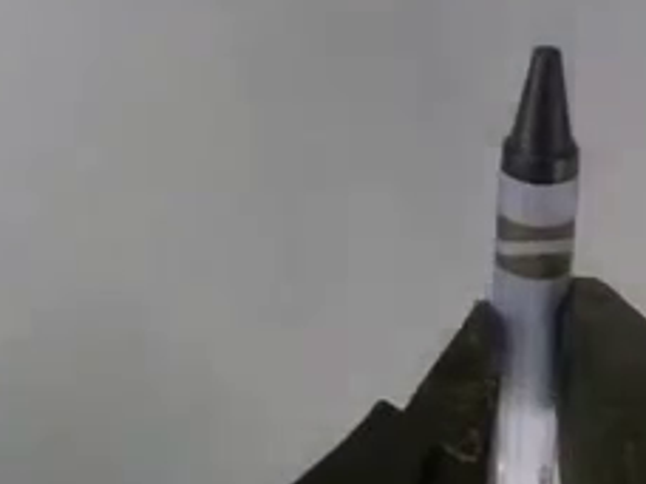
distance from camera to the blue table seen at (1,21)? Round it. 0.13 meters
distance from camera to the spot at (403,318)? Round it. 0.15 meters
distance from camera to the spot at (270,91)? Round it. 0.13 meters
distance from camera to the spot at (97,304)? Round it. 0.15 meters
